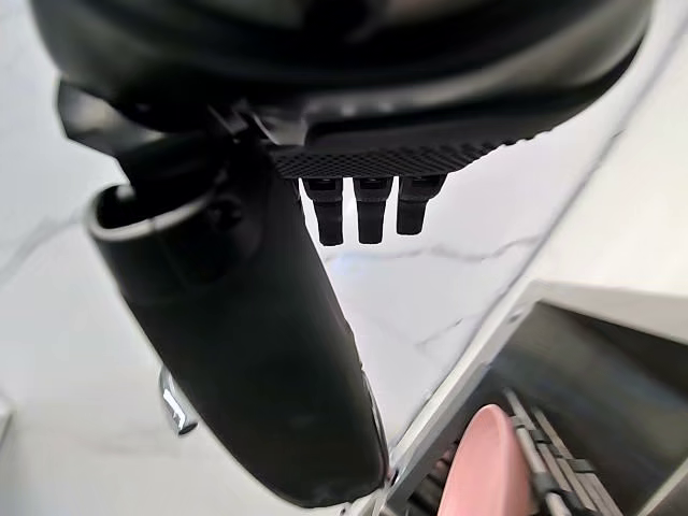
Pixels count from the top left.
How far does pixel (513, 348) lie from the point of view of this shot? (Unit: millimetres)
364mm.
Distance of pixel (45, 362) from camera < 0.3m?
No.
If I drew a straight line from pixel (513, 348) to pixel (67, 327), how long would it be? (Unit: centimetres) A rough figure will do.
77cm.
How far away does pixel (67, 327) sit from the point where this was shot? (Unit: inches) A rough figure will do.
24in.
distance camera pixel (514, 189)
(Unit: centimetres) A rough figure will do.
50cm.
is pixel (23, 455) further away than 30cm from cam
Yes.
